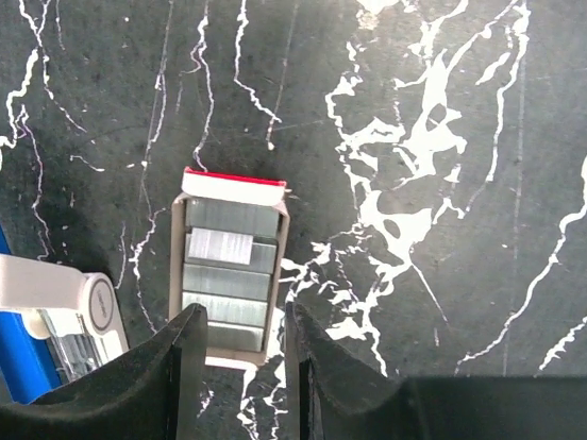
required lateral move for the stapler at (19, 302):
left
